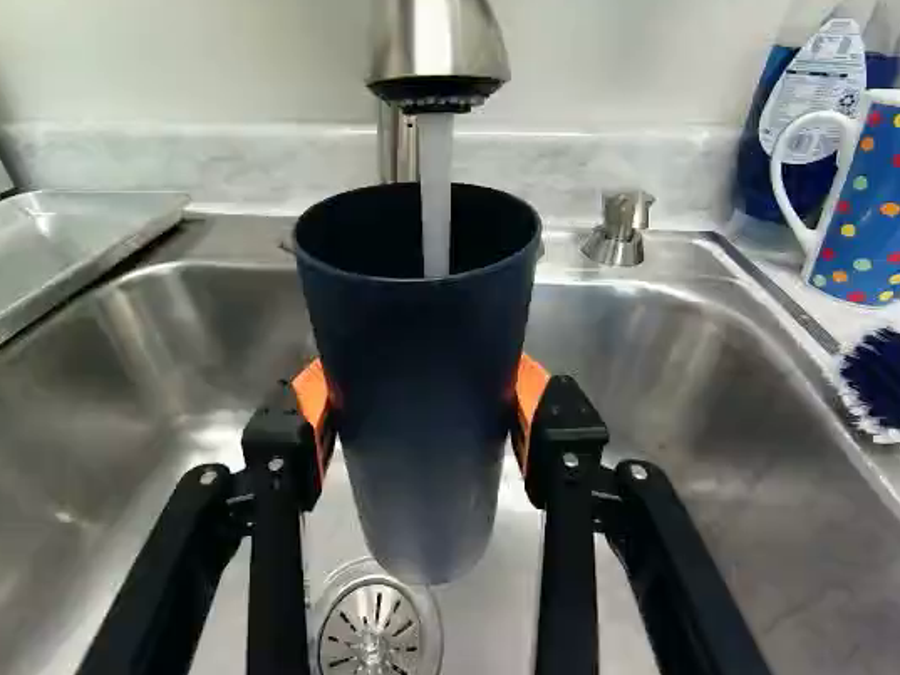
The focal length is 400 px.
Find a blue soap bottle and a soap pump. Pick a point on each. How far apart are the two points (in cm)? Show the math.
Blue soap bottle: pixel (773, 106), depth ~ 33.3 cm
Soap pump: pixel (619, 231), depth ~ 35.7 cm
Gap in the image plane ~ 16.1 cm
Depth gap = 35.7 - 33.3 = 2.4 cm
Total distance = sqrt(gap in the image plane**2 + depth gap**2) = sqrt(16.1**2 + 2.4**2) = 16.3 cm
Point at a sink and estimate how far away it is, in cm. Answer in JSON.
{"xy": [672, 374], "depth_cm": 32.9}
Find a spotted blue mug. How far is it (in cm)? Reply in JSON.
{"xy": [874, 200], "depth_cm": 26.8}
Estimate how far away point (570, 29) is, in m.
0.374
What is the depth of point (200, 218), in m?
0.467
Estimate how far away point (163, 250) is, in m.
0.406
